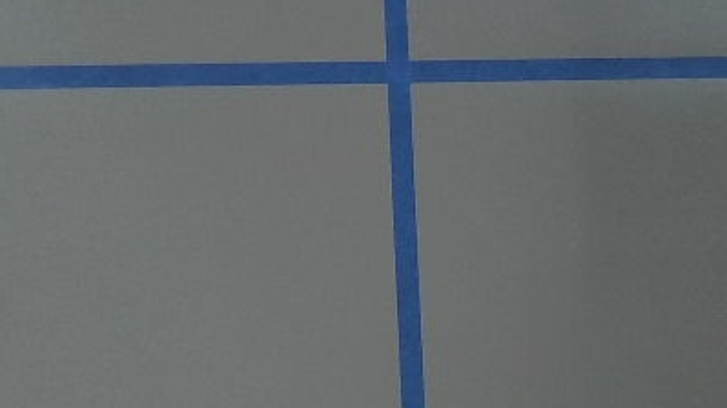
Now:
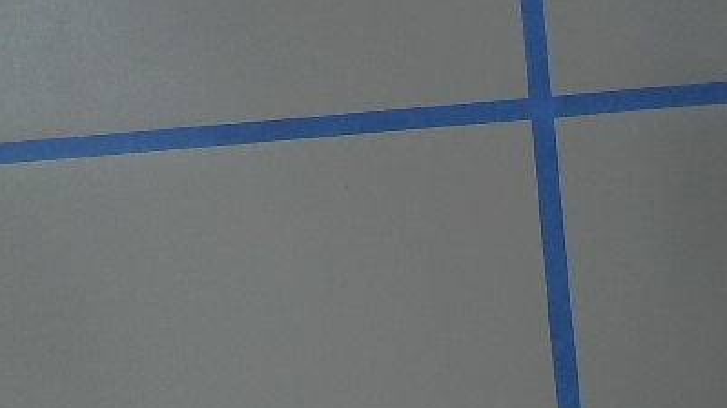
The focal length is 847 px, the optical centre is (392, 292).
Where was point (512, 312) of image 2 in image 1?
[359, 279]
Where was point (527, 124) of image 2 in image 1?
[383, 88]
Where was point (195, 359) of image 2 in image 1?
[20, 317]
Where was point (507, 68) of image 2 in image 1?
[364, 29]
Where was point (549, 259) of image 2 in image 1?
[398, 227]
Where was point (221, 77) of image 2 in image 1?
[59, 14]
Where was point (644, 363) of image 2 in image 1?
[486, 335]
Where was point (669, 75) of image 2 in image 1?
[526, 48]
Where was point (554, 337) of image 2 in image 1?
[400, 307]
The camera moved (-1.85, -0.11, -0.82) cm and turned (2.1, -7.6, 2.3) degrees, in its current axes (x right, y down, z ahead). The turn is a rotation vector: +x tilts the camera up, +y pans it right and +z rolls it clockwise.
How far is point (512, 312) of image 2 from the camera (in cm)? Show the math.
In image 1: (359, 279)
Lens distortion: small
With the camera's turn undone = (359, 279) rotated by (-2.1, 7.6, -2.3) degrees = (472, 309)
Shift in x = 472 - 512 = -40 px
Pixels from centre = 472 - 392 = 80 px
Depth = (focal length * move right - pixels from centre * move ahead) / shift = (847 * (-1.85) - 80 * (-0.82)) / (-40) = (-1566.95 - (-65.6)) / (-40) = -1501.35 / (-40) = 37.5 cm
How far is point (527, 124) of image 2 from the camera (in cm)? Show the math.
In image 1: (383, 88)
Lens distortion: small
With the camera's turn undone = (383, 88) rotated by (-2.1, 7.6, -2.3) degrees = (488, 118)
Shift in x = 488 - 527 = -39 px
Pixels from centre = 488 - 392 = 96 px
Depth = (focal length * move right - pixels from centre * move ahead) / shift = (847 * (-1.85) - 96 * (-0.82)) / (-39) = (-1566.95 - (-78.72)) / (-39) = -1488.23 / (-39) = 38.2 cm
